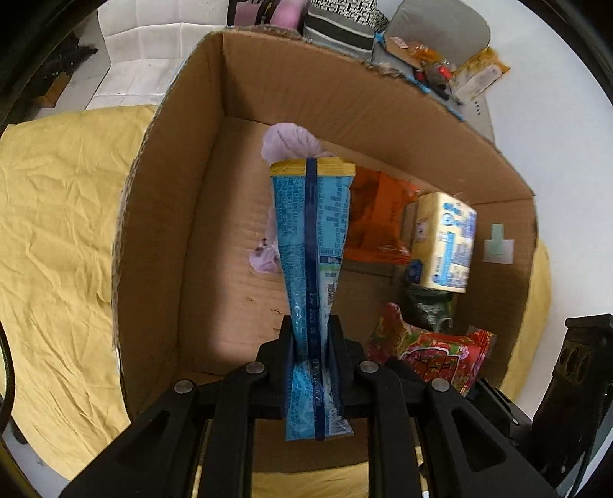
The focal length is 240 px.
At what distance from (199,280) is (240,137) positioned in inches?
4.65

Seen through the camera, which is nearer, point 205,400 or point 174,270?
point 205,400

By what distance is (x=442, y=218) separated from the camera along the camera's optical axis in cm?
17.4

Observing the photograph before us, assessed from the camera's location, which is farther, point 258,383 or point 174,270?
point 174,270

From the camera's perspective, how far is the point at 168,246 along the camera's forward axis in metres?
0.127

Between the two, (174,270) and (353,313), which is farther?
(353,313)

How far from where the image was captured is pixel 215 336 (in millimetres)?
172

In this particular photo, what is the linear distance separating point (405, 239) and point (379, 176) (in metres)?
0.079

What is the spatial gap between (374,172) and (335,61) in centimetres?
9.4

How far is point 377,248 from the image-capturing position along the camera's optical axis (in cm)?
17.4

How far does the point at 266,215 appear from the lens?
17.9cm

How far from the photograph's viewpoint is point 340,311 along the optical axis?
204 mm

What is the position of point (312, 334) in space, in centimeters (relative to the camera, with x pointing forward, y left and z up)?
(9.8, -0.4, -3.4)

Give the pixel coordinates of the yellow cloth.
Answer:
(57,214)

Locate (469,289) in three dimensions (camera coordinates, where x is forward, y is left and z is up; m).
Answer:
(0.227, -0.195, -0.039)

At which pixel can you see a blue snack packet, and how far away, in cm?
[312, 238], 9.7 cm

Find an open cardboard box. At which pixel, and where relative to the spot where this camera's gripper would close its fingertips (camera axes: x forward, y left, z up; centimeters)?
(184, 199), offset (0.6, 7.8, 7.2)

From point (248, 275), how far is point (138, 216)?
4.07 inches

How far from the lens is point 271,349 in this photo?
9.3cm

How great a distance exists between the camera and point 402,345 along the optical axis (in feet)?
0.409
